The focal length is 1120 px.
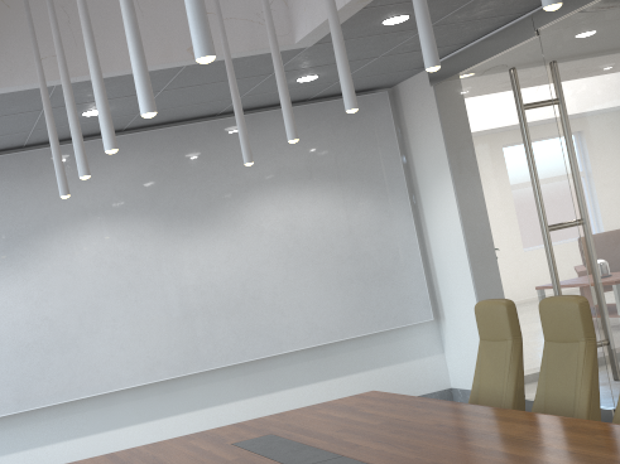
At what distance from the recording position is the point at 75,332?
1070cm

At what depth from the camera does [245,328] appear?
37.0ft

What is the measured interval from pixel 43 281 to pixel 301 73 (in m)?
3.18

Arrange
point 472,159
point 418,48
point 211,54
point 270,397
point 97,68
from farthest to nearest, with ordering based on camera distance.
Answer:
point 270,397 → point 472,159 → point 418,48 → point 97,68 → point 211,54

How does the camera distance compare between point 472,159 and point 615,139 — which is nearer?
point 615,139

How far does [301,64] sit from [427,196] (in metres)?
2.87

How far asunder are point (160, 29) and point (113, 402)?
4.33m

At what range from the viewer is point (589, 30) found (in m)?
8.77

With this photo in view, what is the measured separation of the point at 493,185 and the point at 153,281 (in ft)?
11.1

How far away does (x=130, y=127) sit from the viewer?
36.4ft

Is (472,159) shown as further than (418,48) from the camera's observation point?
Yes

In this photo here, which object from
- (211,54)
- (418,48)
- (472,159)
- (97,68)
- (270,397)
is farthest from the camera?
(270,397)

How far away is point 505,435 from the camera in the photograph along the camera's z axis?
538 cm

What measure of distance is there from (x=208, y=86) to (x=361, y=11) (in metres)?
2.12

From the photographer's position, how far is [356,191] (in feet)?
38.7

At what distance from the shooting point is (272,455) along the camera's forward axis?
600 centimetres

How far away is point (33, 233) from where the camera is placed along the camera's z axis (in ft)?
34.9

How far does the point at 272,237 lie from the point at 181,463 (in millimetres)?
5302

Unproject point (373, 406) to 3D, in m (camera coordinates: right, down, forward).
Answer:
(0.40, 1.11, 7.10)

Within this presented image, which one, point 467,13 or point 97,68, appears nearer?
point 97,68

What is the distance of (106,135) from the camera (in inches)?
221

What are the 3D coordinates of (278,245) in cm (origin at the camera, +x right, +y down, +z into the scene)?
(-33, 14, 1146)

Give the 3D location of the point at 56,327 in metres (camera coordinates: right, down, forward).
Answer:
(-2.45, 0.92, 10.64)
